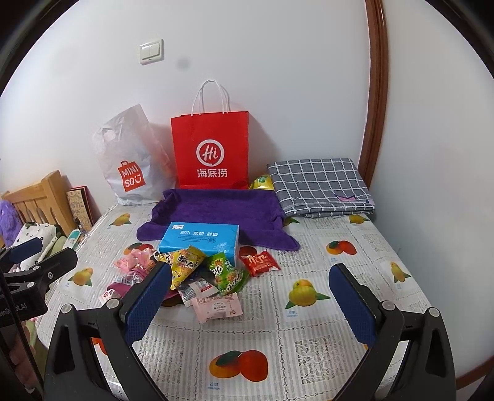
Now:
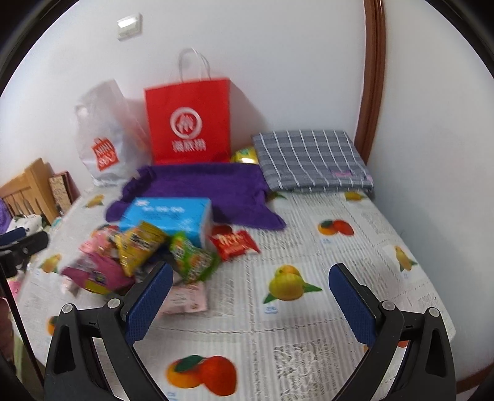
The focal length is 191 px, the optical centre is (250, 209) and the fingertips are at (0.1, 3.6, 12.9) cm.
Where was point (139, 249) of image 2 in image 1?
[185, 268]
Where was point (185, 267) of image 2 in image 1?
[224, 282]
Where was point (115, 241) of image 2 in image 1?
[160, 260]
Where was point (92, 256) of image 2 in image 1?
[139, 273]
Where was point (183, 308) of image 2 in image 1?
[224, 314]
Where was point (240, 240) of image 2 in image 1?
[264, 259]
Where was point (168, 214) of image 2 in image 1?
[204, 238]
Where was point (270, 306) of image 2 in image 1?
[291, 311]
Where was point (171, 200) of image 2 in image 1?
[205, 225]
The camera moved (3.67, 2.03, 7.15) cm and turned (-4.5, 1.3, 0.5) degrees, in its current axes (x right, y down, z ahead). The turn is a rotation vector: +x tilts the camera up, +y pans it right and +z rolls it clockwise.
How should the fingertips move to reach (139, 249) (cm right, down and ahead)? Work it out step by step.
Match in image 1: (185, 268)
Lens distortion: too large to triangulate
Estimated depth ≈ 22.5 cm
Right of the camera ≈ -15.2 cm
Down from the camera ≈ 5.4 cm
Offset = (right, down, depth) - fingertips = (-15.2, 5.4, 22.5) - (0.1, 3.6, 12.9) = (-15.3, 1.8, 9.6) cm
Would closing now pinch that exact spot? no
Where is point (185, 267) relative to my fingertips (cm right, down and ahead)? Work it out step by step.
Match in image 1: (224, 282)
Lens distortion: small
Without the rotation = (224, 282) rotated by (4.5, -1.3, -0.5) degrees = (221, 266)
Shift in x = 221 - 185 = 36 px
Pixels from centre = 221 - 250 = -29 px
Depth = (focal length · move right - pixels from centre · move ahead) / shift = (191 · 3.67 - (-29) · 7.15) / 36 = (700.97 - (-207.35)) / 36 = 908.32 / 36 = 25.2 cm
Right of the camera ≈ -9.3 cm
Down from the camera ≈ 8.2 cm
Offset = (right, down, depth) - fingertips = (-9.3, 8.2, 25.2) - (0.1, 3.6, 12.9) = (-9.4, 4.6, 12.3) cm
Would closing now pinch that exact spot? no
